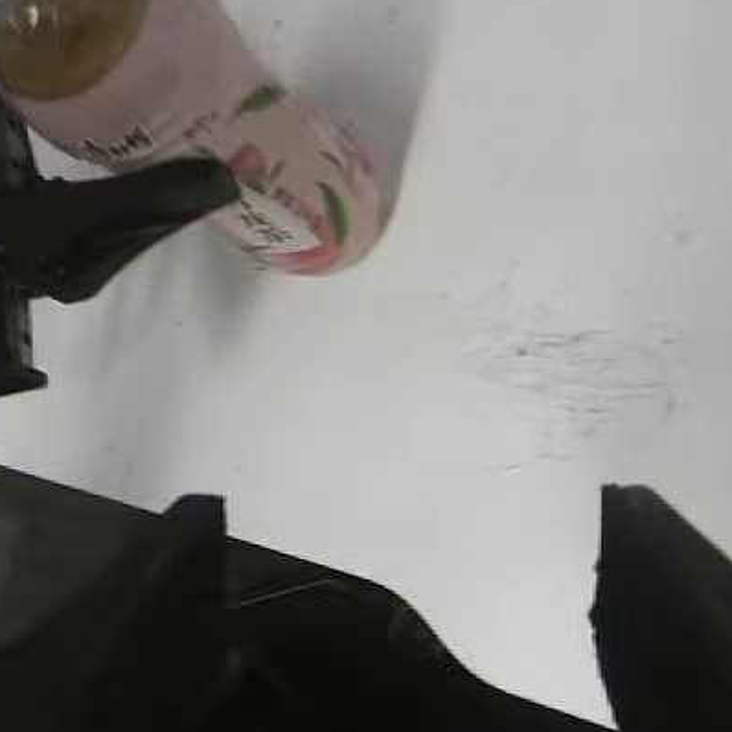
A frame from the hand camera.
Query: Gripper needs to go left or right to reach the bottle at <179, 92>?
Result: Left!
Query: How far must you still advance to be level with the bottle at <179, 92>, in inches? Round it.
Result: It's 6 in.
